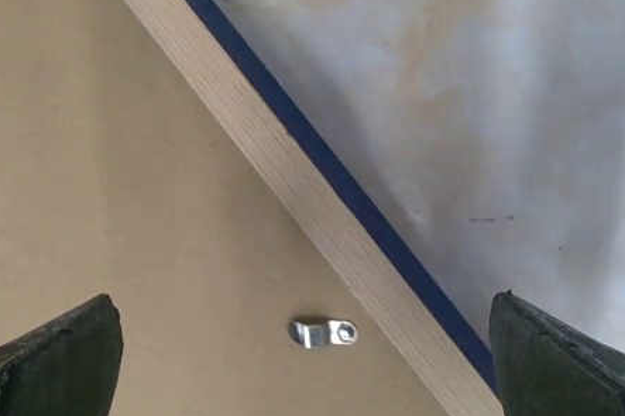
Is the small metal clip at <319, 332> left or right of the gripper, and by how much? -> right by 3 mm
